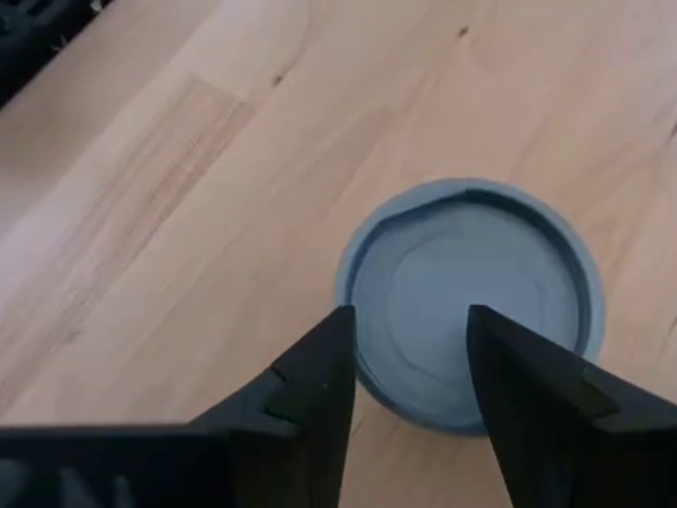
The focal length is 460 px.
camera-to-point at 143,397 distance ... 15 cm.
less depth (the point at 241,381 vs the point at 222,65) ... The point at 241,381.
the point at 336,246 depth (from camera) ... 16 cm.
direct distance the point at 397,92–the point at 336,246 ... 7 cm.
